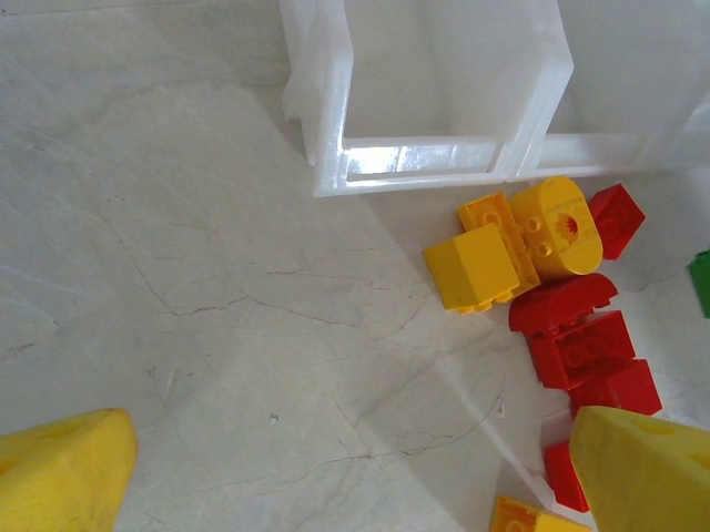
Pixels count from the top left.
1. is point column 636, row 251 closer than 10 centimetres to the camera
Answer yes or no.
No.
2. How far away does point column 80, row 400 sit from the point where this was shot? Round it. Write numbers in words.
Eighteen centimetres.
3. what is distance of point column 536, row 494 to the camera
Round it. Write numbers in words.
Twenty-six centimetres.
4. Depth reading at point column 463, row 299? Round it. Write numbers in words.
Twenty-four centimetres.
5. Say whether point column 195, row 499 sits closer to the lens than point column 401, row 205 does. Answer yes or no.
Yes.
